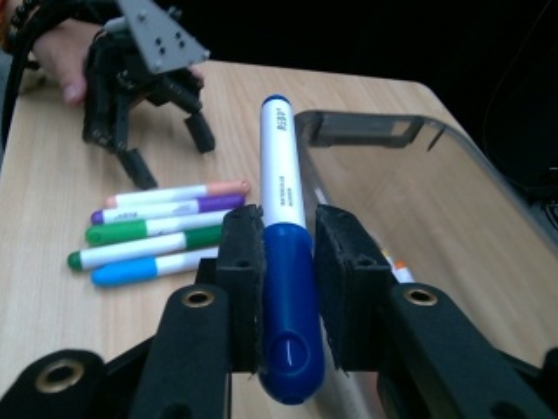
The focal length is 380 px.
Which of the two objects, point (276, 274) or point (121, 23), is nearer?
point (276, 274)

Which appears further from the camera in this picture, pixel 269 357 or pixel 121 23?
pixel 121 23

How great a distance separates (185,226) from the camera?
320 millimetres

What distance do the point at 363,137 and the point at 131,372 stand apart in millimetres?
273

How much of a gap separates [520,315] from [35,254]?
14.34 inches

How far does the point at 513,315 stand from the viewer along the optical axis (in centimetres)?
29.0

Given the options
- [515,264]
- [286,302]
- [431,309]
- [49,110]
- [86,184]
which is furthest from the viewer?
[49,110]

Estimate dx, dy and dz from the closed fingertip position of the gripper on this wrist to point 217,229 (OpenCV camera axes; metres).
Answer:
(-0.056, 0.011, 0.214)

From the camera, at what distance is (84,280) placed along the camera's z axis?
0.278 meters

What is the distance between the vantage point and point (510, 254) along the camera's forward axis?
0.287m

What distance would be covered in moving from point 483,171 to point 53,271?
33.6cm

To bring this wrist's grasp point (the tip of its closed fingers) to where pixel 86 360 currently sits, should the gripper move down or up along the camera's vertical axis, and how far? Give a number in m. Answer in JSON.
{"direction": "down", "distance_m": 0.016}

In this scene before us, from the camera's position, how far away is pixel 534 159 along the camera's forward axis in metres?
1.544

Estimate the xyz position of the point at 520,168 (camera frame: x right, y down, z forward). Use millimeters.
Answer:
(972, -166, 1584)

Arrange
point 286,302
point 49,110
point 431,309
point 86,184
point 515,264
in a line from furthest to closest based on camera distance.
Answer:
point 49,110 → point 86,184 → point 515,264 → point 286,302 → point 431,309

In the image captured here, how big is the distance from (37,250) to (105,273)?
0.204ft

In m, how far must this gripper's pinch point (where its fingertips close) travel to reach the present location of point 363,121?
0.204

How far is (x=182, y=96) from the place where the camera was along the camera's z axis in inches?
14.33

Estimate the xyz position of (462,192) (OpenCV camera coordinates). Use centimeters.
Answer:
(14.9, -1.3, 31.6)

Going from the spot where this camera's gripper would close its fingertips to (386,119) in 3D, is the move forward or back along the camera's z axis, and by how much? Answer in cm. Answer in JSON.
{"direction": "forward", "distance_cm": 18.9}

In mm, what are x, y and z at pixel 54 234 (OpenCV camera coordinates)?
(-180, 20, 293)

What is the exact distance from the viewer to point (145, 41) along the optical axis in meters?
0.272

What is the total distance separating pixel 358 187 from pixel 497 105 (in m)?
1.488

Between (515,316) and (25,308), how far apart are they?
35.3 centimetres

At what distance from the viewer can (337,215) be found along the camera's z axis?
0.096 meters

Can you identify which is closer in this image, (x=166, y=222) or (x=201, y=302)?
(x=201, y=302)

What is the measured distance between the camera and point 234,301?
0.073 m
